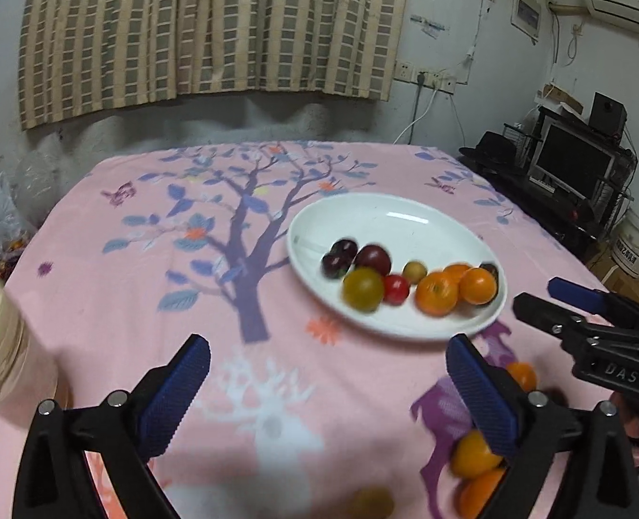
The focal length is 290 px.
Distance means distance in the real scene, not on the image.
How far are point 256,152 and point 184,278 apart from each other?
37.3 cm

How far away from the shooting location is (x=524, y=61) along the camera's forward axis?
3.328ft

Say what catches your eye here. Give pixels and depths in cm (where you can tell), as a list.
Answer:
- green-yellow citrus (362, 289): 25.0 cm
- white plate (379, 211): 40.7 cm
- white bucket (637, 249)
- monitor (573, 163)

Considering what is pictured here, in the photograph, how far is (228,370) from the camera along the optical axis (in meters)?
0.21

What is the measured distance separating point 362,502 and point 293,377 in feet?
0.36

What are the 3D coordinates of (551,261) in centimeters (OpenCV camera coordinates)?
(38.9, 0.4, 37.7)

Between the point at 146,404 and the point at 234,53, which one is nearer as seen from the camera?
the point at 146,404

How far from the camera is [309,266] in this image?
297 mm

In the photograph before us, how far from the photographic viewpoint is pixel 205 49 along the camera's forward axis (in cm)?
70.4

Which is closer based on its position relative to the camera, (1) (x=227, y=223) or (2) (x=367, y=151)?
(1) (x=227, y=223)

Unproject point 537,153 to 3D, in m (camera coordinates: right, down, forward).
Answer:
(1.206, -0.586, 1.204)

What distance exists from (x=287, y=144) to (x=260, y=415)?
1.798 feet

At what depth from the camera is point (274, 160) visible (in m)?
0.54

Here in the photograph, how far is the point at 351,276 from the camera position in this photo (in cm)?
25.7

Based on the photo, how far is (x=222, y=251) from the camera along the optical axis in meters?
0.32

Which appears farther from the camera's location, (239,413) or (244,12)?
(244,12)

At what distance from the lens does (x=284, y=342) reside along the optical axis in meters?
0.24

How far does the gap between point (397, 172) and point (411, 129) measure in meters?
0.74
